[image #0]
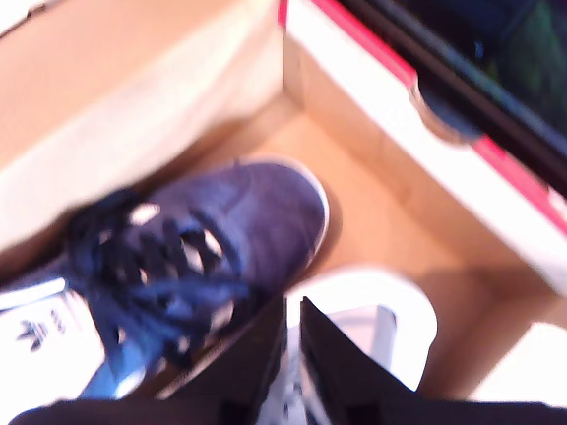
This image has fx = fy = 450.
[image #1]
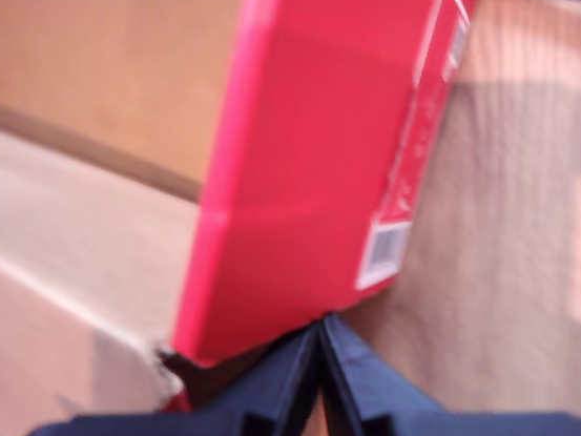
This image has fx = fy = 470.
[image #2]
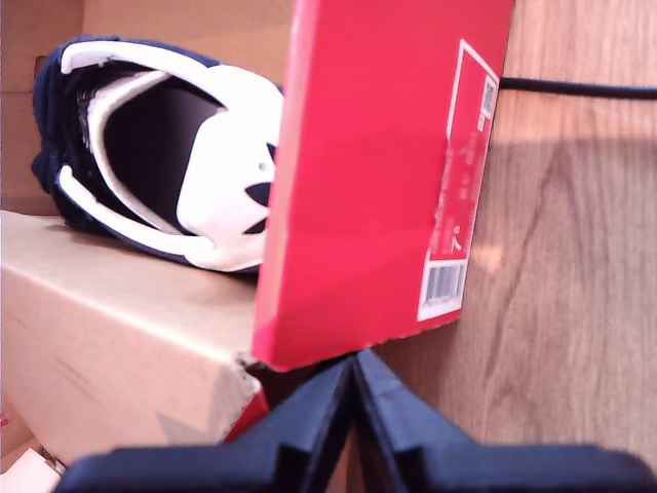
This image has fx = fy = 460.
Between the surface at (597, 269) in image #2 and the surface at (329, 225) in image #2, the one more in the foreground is the surface at (329, 225) in image #2.
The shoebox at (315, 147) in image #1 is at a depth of 99 millimetres.
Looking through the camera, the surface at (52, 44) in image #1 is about 278 millimetres away.
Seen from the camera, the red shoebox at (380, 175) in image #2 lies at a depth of 114 millimetres.
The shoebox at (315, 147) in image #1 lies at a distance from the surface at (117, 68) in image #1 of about 189 millimetres.
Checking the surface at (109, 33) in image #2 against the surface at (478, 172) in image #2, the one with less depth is the surface at (478, 172) in image #2.
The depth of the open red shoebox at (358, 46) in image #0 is 215 millimetres.
